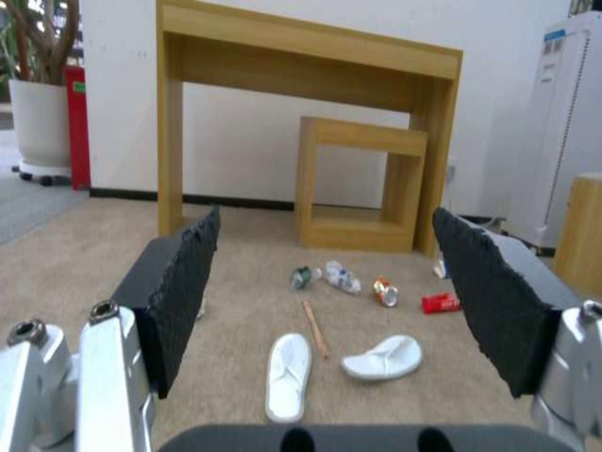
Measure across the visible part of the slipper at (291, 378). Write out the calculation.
Physical size: about 9.4 cm
Edge pixels: (267, 375), (307, 381)
Size in pixels = sqrt((307 - 267)^2 + (381 - 375)^2) = 40 px
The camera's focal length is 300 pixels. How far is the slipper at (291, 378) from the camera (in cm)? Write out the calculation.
Depth = focal length * physical size / size in pixels = 300 * 9.4 / 40 = 70.5 cm
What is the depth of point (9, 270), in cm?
100.6
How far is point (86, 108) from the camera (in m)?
1.823
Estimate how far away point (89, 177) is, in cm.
189.5
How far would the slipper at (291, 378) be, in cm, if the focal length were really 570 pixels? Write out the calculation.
Depth = focal length * physical size / size in pixels = 570 * 9.4 / 40 = 133.9 cm
